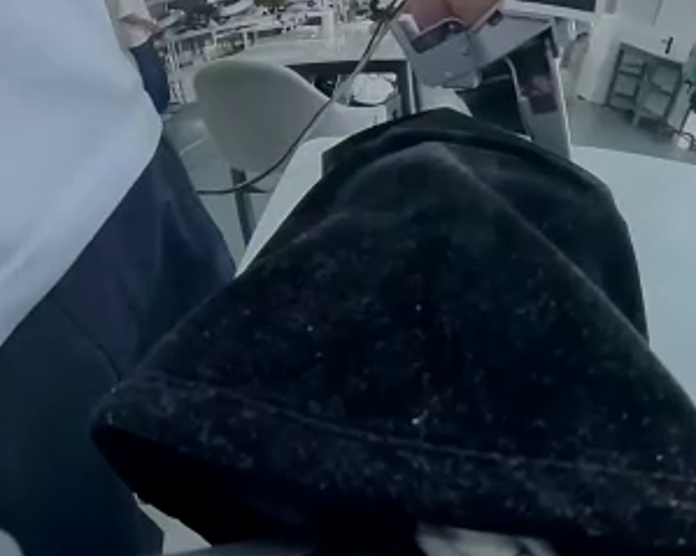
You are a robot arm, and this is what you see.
<question>Do you think the spot at (462, 499) or the spot at (427, 47) is closer to the camera?
1) the spot at (427, 47)
2) the spot at (462, 499)</question>
<answer>2)</answer>
<question>Distance from camera: which is greater, the spot at (590, 87) or the spot at (359, 101)?
1) the spot at (590, 87)
2) the spot at (359, 101)</question>
<answer>1)</answer>
<question>Please tell me the depth of the spot at (627, 29) as seen from the camera.
1) 254cm
2) 422cm
3) 92cm
4) 153cm</question>
<answer>1)</answer>
<question>Estimate depth: the spot at (615, 533).
1) 4cm
2) 2cm</question>
<answer>1)</answer>
<question>Distance of the spot at (615, 533) relative to the spot at (462, 499)?
1) 6cm
2) 3cm</question>
<answer>2)</answer>
<question>The spot at (375, 119) is how far from the spot at (590, 87)?
1) 382cm
2) 255cm</question>
<answer>1)</answer>
<question>If you stretched a string from the spot at (627, 29) straight to the spot at (427, 47), how long would it be?
1) 272cm
2) 423cm
3) 658cm</question>
<answer>2)</answer>
